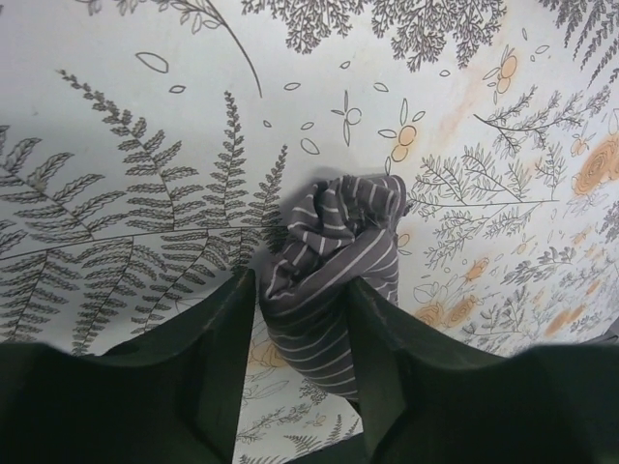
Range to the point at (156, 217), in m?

0.125 metres.

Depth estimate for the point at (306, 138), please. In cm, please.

13.8 centimetres.

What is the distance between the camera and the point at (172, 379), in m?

0.060 metres.

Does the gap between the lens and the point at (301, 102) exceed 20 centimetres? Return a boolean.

False

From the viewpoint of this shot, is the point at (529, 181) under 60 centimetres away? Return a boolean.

True

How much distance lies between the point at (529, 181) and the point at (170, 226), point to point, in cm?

21.4 centimetres.

